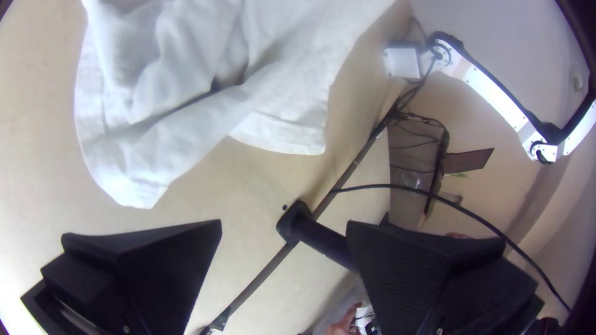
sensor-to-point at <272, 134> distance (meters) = 0.193
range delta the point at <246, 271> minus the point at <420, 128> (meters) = -0.471
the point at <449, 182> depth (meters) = 1.986
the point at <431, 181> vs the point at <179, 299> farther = point at <431, 181>
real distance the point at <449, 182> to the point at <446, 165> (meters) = 1.743
